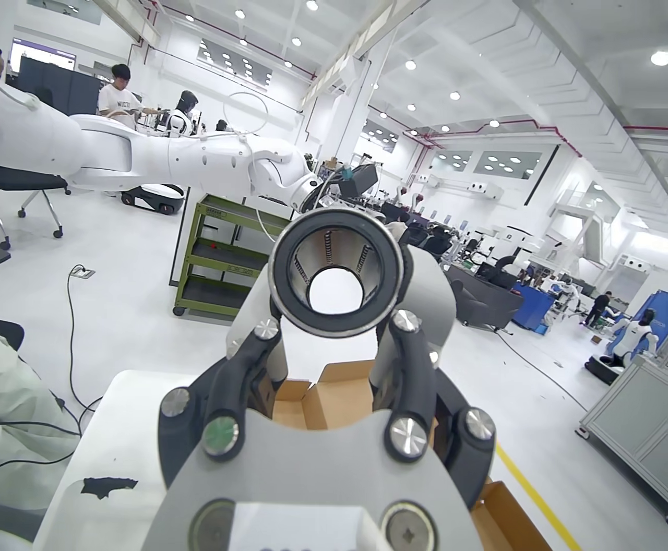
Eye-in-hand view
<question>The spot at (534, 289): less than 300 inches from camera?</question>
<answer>yes</answer>
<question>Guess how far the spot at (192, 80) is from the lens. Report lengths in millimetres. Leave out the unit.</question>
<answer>5903</answer>
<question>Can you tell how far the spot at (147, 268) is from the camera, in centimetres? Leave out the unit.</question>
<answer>188.2</answer>
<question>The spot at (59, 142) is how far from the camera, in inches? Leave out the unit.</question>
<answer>12.1</answer>
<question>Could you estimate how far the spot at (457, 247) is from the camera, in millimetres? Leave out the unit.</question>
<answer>4203</answer>
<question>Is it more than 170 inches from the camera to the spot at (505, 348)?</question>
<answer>no</answer>
